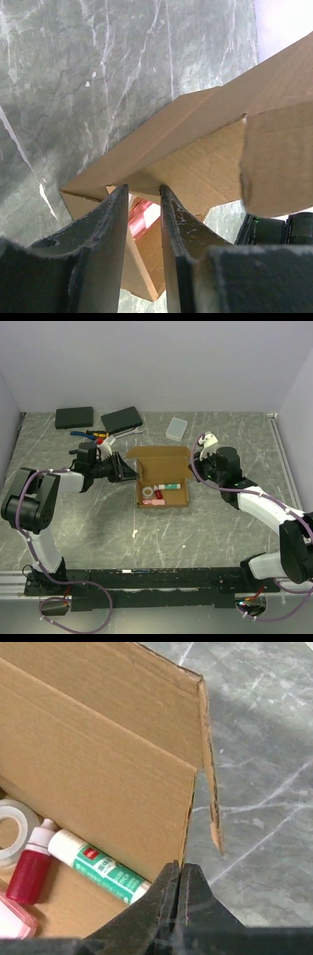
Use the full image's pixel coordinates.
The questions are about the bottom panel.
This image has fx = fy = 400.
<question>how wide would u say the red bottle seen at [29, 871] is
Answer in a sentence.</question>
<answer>To fit around the red bottle seen at [29, 871], the fingers should spread 0.8 inches.</answer>
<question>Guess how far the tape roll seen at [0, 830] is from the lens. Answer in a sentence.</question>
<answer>Judging by eye, the tape roll seen at [0, 830] is 11.1 inches from the camera.</answer>
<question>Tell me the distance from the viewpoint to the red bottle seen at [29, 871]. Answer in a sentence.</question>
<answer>Looking through the camera, the red bottle seen at [29, 871] is about 10.3 inches away.</answer>
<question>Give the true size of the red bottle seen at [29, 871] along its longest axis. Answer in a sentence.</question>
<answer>Measured along its longest side, the red bottle seen at [29, 871] is about 2.3 inches.</answer>
